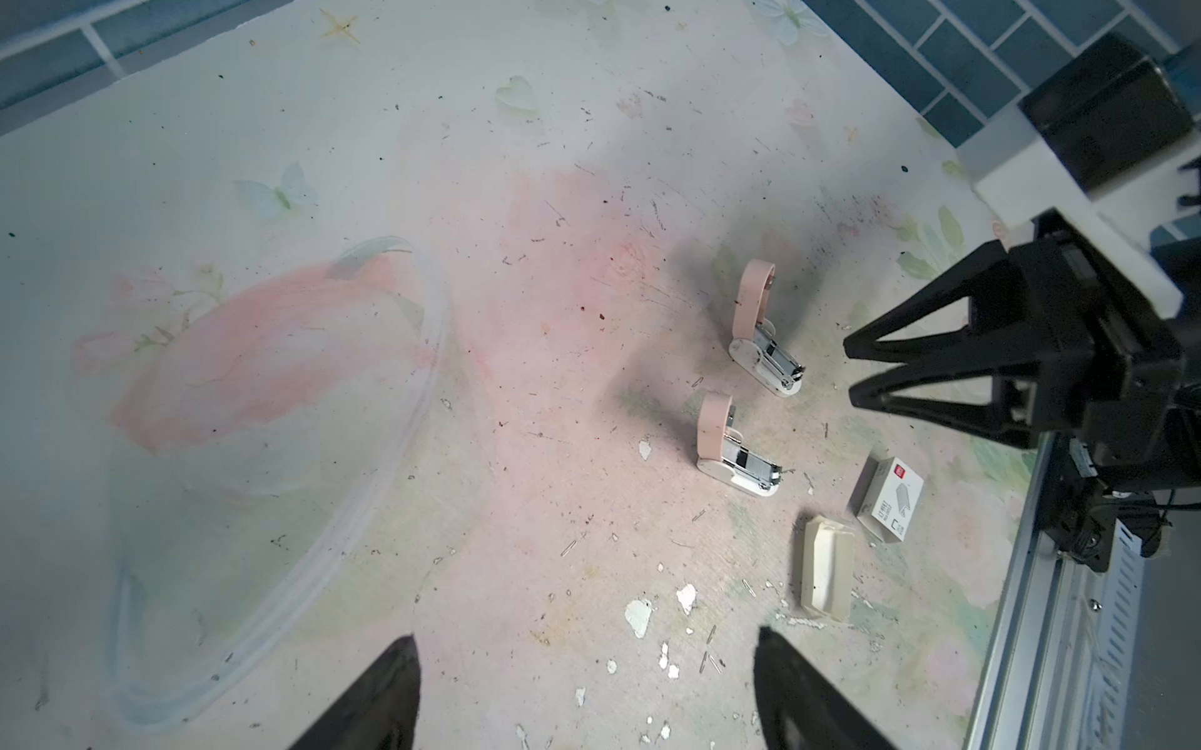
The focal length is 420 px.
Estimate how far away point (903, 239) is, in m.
0.439
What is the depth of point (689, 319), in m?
0.336
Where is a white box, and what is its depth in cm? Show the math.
Location: (894, 490)
Opposite edges: (876, 537), (905, 464)
Apparent size = √((905 − 876)² + (537 − 464)²) = 79 px
Physical size ≈ 6.0 cm
Distance = focal length × physical size / apparent size = 420 × 6.0 / 79 = 31.9 cm
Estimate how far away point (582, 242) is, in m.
0.328
